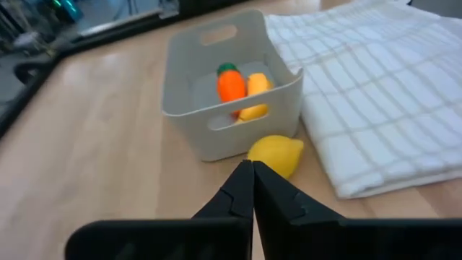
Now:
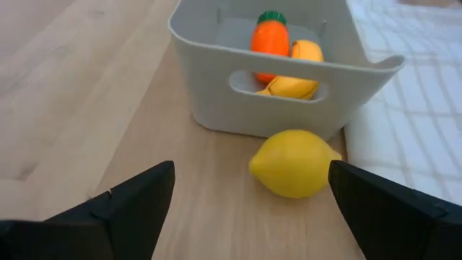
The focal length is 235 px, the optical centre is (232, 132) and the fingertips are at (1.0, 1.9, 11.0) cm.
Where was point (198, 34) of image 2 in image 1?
[180, 103]
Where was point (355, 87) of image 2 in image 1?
[286, 97]
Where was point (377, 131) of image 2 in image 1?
[322, 114]
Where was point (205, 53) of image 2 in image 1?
[188, 118]
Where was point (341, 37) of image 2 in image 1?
[276, 62]
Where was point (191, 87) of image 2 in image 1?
[189, 140]
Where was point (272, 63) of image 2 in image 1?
[230, 106]
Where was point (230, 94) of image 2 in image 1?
[214, 133]
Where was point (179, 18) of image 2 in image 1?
[166, 102]
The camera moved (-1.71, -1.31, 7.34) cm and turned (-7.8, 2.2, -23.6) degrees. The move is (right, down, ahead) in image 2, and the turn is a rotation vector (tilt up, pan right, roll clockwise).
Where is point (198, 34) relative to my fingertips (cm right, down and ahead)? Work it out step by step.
In image 1: (180, 103)
Lens distortion: small, but there's too little parallax to triangulate reliably
Depth by eye ≈ 20.3 cm
Right of the camera = (x − centre x) × depth / focal length = (198 − 232) × 20.3 / 235 = -2.9 cm
Down from the camera = (y − centre y) × depth / focal length = (34 − 132) × 20.3 / 235 = -8.5 cm
From the fingertips = (right, down, depth) − fingertips = (-2.9, -8.5, 20.3) − (1.0, 1.9, 11.0) = (-3.9, -10.4, 9.3) cm
Between the fingers? no
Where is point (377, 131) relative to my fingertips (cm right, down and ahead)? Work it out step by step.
In image 1: (322, 114)
Lens distortion: small
Without the rotation = (322, 114) rotated by (7.8, -2.2, 23.6) degrees = (319, 119)
Disparity in x = 319 − 377 = -58 px
Pixels from centre = 319 − 232 = 87 px
Depth = (focal length × move right − pixels from centre × move ahead) / disparity = (235 × (-1.71) − 87 × 7.34) / (-58) = (-401.85 − 638.58) / (-58) = -1040.43 / (-58) = 17.9 cm
Right of the camera = (x − centre x) × depth / focal length = (377 − 232) × 17.9 / 235 = 11.0 cm
Down from the camera = (y − centre y) × depth / focal length = (131 − 132) × 17.9 / 235 = -0.1 cm
From the fingertips = (right, down, depth) − fingertips = (11.0, -0.1, 17.9) − (1.0, 1.9, 11.0) = (10.0, -2.0, 6.9) cm
Between the fingers? no
